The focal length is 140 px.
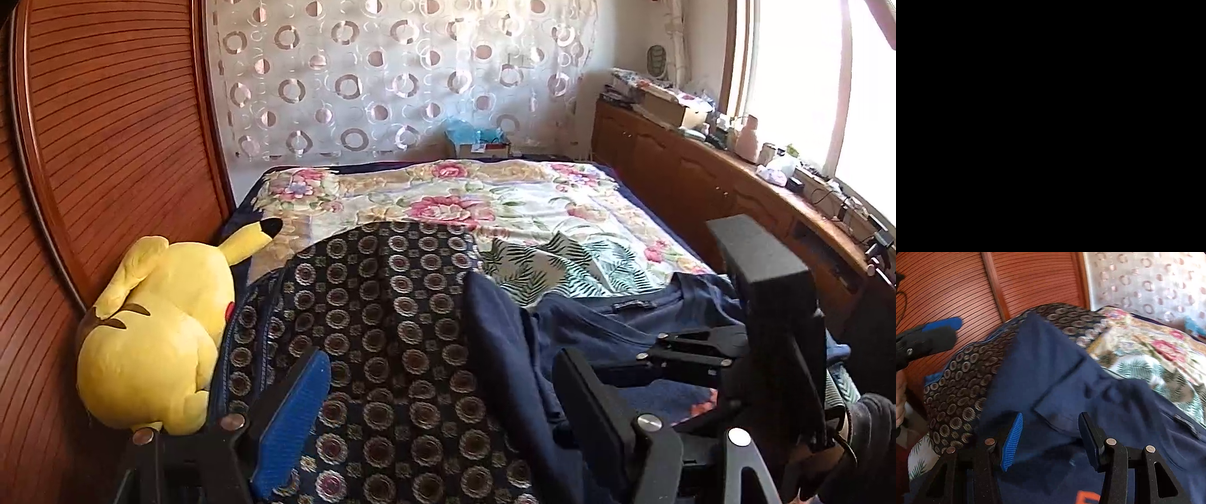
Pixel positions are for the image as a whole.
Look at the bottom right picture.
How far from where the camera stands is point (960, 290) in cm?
46.5

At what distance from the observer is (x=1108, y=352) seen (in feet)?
2.038

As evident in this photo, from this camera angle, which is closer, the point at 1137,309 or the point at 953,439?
the point at 953,439

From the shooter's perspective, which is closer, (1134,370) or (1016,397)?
(1016,397)

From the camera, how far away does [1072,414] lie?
148 mm

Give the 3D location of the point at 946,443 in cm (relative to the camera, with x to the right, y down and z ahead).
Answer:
(-11.2, 7.0, 10.5)

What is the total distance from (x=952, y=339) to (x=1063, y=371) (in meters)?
0.113

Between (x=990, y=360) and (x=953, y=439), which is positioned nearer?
(x=953, y=439)

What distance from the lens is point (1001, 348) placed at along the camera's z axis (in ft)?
0.594

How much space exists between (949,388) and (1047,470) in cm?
17.1

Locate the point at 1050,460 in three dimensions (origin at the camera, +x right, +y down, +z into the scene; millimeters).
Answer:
(0, 88, 128)

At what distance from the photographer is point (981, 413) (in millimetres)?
122

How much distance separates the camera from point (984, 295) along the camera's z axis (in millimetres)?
564

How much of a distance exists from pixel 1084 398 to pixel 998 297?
2.283ft

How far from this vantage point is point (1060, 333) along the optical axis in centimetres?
15.1

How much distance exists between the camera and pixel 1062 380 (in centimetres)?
14.8

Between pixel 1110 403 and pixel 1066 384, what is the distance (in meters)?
0.061
